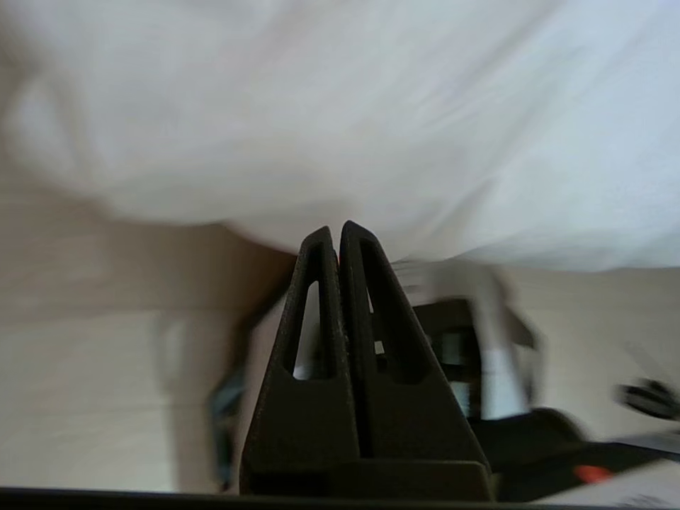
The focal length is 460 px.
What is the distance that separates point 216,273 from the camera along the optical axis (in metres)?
0.864

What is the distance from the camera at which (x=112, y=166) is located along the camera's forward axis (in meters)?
0.308

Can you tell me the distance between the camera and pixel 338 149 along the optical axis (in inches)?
11.43

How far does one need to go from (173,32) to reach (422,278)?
561 millimetres

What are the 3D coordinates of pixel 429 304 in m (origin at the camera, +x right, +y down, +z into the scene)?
(0.140, 0.078, 0.727)

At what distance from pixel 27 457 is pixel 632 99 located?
1.056m

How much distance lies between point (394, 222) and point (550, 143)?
0.119m

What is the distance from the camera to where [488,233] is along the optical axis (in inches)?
14.66

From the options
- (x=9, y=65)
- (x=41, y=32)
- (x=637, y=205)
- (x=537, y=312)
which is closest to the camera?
(x=41, y=32)

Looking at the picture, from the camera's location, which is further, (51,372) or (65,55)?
(51,372)

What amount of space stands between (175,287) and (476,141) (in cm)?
67.8

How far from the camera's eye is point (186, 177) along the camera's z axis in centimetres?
31.0

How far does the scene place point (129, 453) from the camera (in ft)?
2.906

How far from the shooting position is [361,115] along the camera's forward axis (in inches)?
10.82

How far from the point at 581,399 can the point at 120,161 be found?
4.237 ft

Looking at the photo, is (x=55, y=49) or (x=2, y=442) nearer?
(x=55, y=49)

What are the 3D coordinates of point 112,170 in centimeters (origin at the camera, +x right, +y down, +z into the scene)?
(-16.0, -6.0, 31.3)

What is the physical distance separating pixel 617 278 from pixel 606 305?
0.242 ft

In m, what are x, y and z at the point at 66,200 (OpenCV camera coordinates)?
(-0.462, -0.093, 0.741)

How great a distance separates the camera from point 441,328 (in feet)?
2.392

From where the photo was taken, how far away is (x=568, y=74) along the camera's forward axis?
307 millimetres

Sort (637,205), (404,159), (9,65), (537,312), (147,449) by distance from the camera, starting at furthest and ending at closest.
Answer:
(537,312)
(147,449)
(9,65)
(637,205)
(404,159)

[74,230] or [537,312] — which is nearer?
[74,230]
